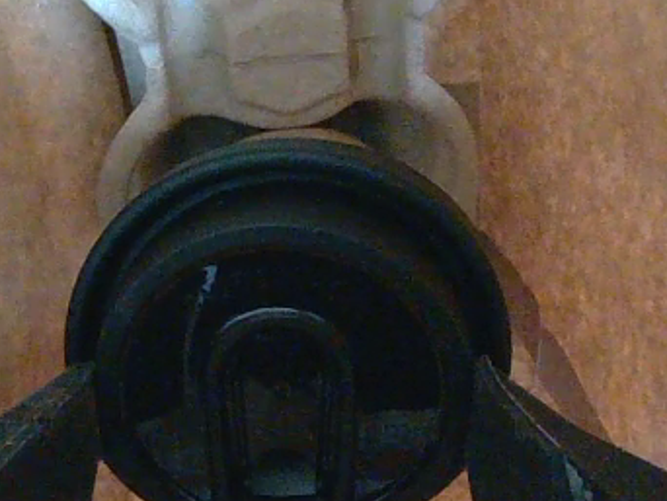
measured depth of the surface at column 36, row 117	17.3 cm.
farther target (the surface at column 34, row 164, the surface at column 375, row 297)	The surface at column 34, row 164.
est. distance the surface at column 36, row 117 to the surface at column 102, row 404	7.7 cm.
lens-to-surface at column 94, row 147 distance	19.2 cm.
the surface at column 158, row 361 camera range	13.4 cm.
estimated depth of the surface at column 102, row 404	13.0 cm.
